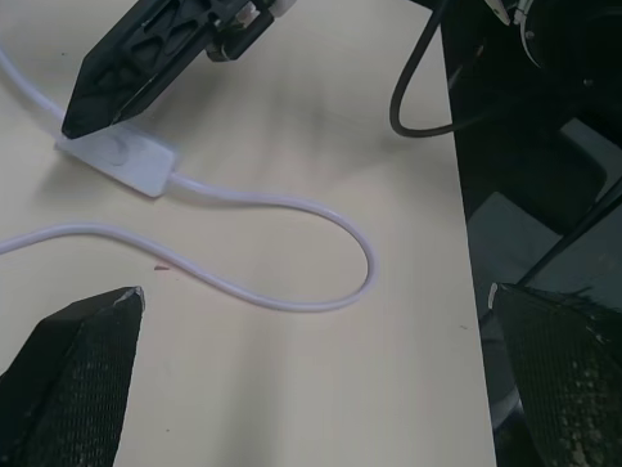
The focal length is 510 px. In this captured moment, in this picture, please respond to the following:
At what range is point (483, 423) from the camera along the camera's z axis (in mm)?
229

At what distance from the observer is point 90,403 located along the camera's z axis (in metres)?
0.072

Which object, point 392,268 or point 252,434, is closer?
point 252,434

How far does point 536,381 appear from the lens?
0.288ft

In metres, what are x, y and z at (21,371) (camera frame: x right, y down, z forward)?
(-0.038, 0.018, 0.063)

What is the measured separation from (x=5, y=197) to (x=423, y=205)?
231 millimetres

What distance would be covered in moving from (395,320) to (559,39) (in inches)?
6.12

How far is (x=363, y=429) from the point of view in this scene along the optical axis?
207 mm

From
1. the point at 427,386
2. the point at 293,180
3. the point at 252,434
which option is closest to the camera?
the point at 252,434

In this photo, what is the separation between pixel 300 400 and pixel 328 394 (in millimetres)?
13

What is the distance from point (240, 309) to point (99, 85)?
0.110 m

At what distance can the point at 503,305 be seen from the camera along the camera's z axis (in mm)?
102

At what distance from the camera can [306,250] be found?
262 millimetres

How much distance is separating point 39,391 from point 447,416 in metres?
0.200

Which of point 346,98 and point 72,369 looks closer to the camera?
point 72,369

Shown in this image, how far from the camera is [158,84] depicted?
213mm

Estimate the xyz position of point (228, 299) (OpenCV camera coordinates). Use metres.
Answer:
(-0.037, 0.029, 0.223)

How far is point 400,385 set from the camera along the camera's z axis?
0.228m

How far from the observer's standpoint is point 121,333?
8.8 cm

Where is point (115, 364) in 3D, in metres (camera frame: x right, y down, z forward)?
(-0.033, 0.022, 0.083)

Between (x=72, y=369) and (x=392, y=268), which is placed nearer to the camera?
(x=72, y=369)

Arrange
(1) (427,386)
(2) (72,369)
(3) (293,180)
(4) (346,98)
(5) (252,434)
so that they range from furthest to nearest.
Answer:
(4) (346,98), (3) (293,180), (1) (427,386), (5) (252,434), (2) (72,369)

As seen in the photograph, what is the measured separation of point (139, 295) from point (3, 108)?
0.199 m
